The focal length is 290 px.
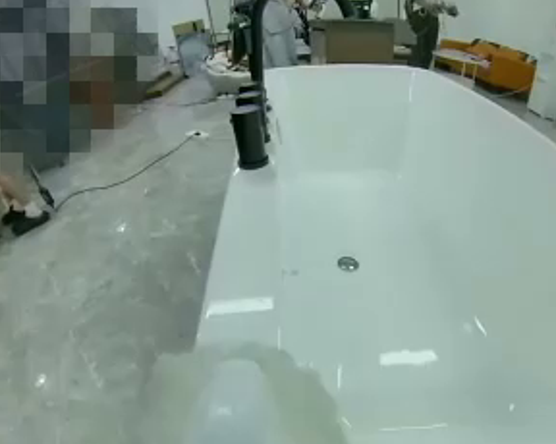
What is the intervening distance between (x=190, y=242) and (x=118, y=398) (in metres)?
0.713

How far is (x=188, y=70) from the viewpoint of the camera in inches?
206.54

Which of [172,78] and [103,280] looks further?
[172,78]

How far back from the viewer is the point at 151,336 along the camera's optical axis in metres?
0.830

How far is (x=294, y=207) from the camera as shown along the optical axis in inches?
46.09

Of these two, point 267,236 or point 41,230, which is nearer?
point 267,236

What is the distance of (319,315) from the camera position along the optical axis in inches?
29.76

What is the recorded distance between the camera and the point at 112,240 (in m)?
1.288

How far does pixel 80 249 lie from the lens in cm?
125.3

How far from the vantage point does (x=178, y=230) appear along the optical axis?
1301mm

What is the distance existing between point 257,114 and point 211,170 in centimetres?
142.2

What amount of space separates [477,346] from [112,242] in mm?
1476

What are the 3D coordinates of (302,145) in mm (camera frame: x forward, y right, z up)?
(1306, 106, 329)

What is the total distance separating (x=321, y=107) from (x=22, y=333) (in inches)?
60.91

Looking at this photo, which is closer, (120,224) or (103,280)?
(103,280)

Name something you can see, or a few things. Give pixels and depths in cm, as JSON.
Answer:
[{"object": "tub", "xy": [473, 298], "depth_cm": 75.5}, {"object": "floor", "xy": [70, 298], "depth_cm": 99.0}]

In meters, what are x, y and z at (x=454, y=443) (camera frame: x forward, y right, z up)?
(0.460, 0.396, -0.425)

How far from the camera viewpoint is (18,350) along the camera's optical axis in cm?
78.0
